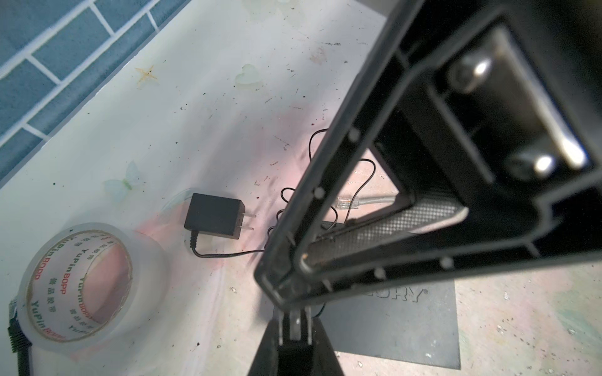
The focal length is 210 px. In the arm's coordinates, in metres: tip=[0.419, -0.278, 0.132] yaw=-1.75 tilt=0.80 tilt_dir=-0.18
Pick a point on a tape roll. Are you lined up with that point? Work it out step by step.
Tape roll: at (82, 279)
Spot straight below the gripper: (290, 302)
Offset right in the image ≈ -0.206 m
Offset up in the image ≈ 0.022 m
Image right, in the arm's axes = (cos(yaw), sin(yaw)) = (cos(-1.75), sin(-1.75)) = (-0.178, -0.984)
Image up, in the arm's axes = (-sin(yaw), cos(yaw)) = (0.984, -0.178)
Move = offset right * image right + offset up * image up = -0.206 * (-0.178, -0.984) + 0.022 * (0.984, -0.178) = (0.058, 0.199) m
New position = tip + move = (0.419, -0.278) + (0.058, 0.199) = (0.477, -0.079) m
Length of the move = sqrt(0.058^2 + 0.199^2) = 0.207 m
Lined up (within 0.02 m)? 0.207 >= 0.02, so no
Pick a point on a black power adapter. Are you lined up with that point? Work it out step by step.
Black power adapter: at (213, 216)
Spot straight below the gripper: (290, 302)
Offset right in the image ≈ -0.074 m
Offset up in the image ≈ 0.074 m
Image right, in the arm's axes = (cos(yaw), sin(yaw)) = (cos(-1.75), sin(-1.75)) = (-0.178, -0.984)
Image up, in the arm's axes = (-sin(yaw), cos(yaw)) = (0.984, -0.178)
Move = offset right * image right + offset up * image up = -0.074 * (-0.178, -0.984) + 0.074 * (0.984, -0.178) = (0.086, 0.060) m
New position = tip + move = (0.419, -0.278) + (0.086, 0.060) = (0.505, -0.218) m
Length of the move = sqrt(0.086^2 + 0.060^2) = 0.105 m
Lined up (within 0.02 m)? 0.105 >= 0.02, so no
